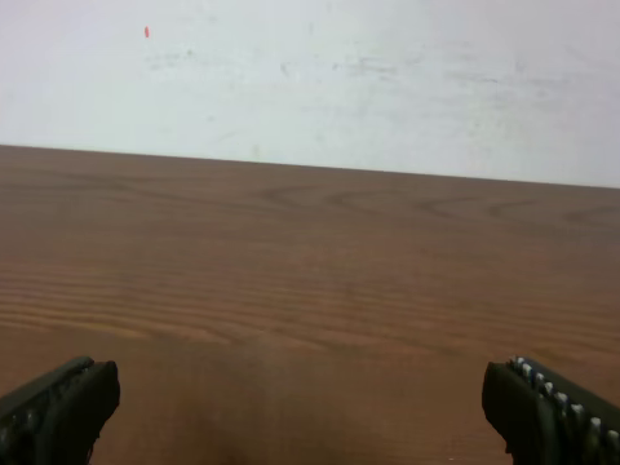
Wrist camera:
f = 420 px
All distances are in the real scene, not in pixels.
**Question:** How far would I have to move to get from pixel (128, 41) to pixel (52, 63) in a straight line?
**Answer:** ~11.1 centimeters.

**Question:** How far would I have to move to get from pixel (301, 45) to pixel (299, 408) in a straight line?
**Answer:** ~43.0 centimeters.

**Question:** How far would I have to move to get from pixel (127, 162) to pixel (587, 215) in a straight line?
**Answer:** ~62.6 centimeters.

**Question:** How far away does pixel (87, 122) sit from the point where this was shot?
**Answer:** ~58.0 centimeters.

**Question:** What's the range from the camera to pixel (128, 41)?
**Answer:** ~52.6 centimeters.

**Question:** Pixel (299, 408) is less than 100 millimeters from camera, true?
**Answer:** No.

